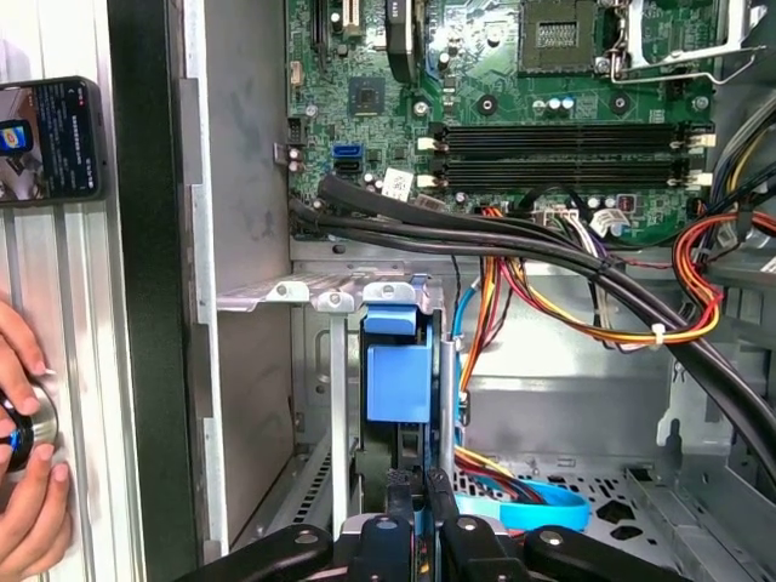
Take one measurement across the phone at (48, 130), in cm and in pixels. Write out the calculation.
Actual span ≈ 8.0 cm
Edges: (44, 80), (54, 203)
Span in pixels = √((54 - 44)² + (203 - 80)²) = 123 px
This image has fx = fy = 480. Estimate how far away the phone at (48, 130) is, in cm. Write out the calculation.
Depth = focal length · actual span / span in pixels = 480 · 8.0 / 123 = 31.2 cm
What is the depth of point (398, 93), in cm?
28.4
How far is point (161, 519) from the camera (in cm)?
15.9
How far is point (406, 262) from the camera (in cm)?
30.4
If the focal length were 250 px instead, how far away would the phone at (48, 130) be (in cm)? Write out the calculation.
Depth = focal length · actual span / span in pixels = 250 · 8.0 / 123 = 16.3 cm
